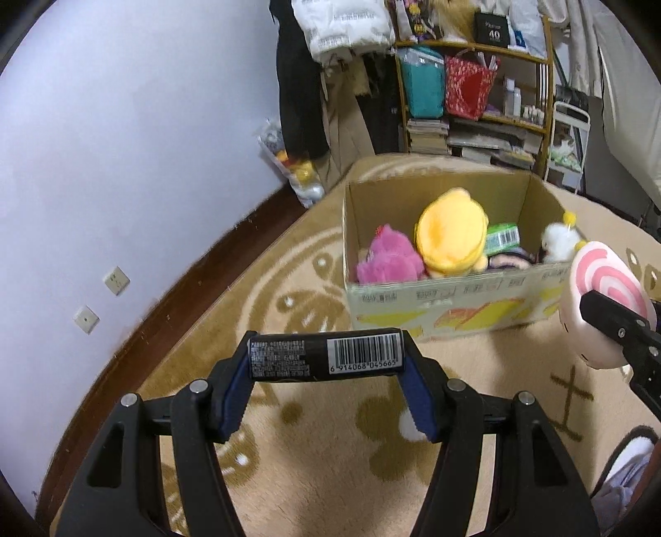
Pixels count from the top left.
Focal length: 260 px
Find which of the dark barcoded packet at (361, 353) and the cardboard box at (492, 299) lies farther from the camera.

The cardboard box

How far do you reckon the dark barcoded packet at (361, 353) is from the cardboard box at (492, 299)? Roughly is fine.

6 inches

